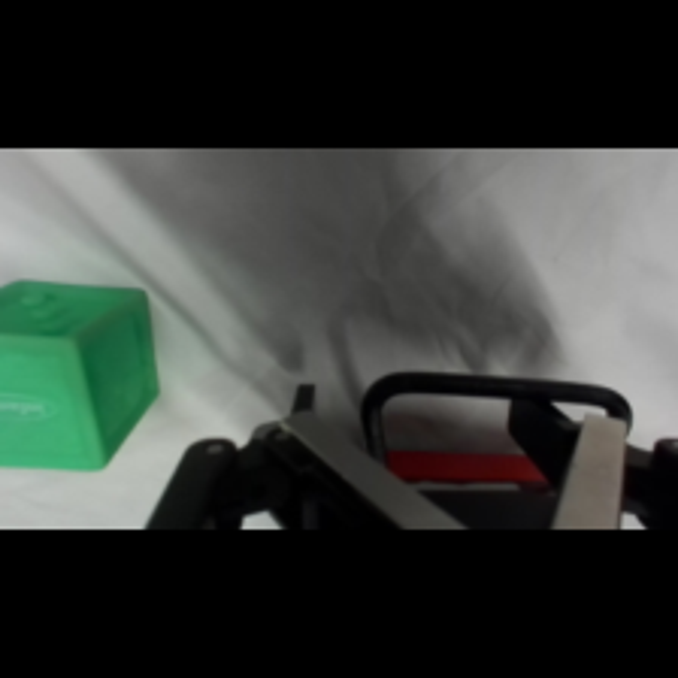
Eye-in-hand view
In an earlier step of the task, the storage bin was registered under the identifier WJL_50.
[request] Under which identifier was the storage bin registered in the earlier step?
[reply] The storage bin was registered under the identifier WJL_50.
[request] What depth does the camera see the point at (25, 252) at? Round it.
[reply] 15 centimetres.
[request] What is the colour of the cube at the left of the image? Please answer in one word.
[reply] Green
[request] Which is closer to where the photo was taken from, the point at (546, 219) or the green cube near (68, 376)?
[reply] The green cube near (68, 376).
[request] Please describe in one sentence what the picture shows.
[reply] The picture shows a green cube on the left and a robotic gripper near a red and black object with a black loop, all above a wrinkled white surface.
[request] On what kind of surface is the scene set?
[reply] The scene is set on a wrinkled, white, cloth-like surface.
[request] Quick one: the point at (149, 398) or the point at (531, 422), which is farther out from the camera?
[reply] The point at (149, 398).
